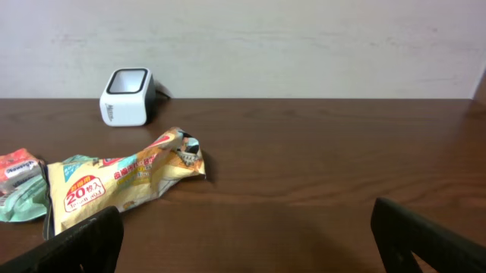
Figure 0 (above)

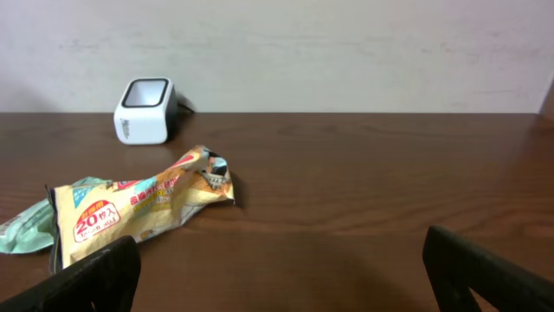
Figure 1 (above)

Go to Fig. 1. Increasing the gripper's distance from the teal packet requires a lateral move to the right.
